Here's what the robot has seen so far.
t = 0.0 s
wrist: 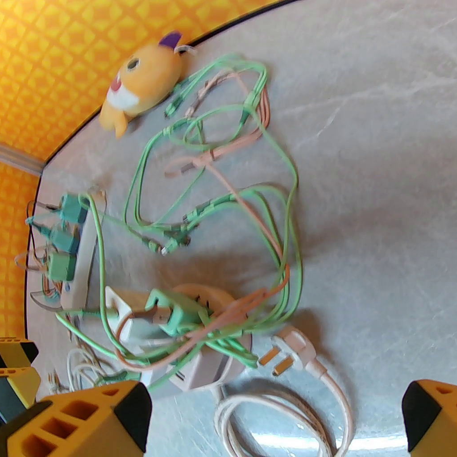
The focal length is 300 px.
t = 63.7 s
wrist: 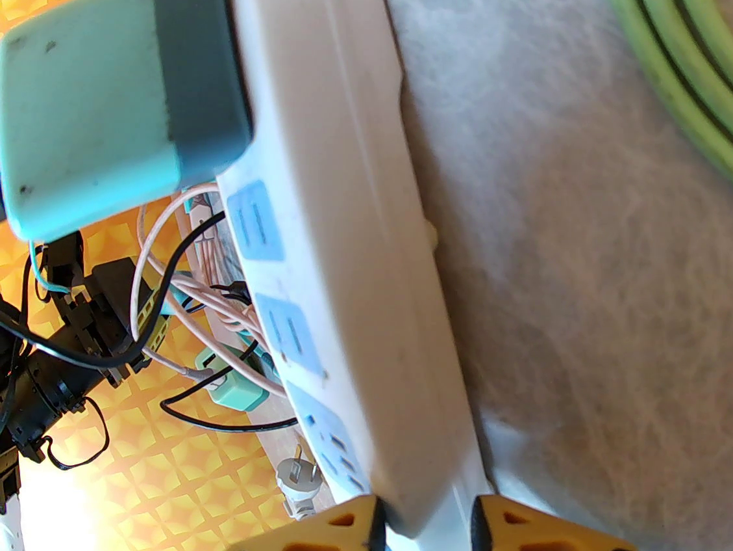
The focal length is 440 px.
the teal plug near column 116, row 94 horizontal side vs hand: left
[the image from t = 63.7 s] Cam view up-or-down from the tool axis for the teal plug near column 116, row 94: up
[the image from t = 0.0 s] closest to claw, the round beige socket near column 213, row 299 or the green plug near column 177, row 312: the green plug
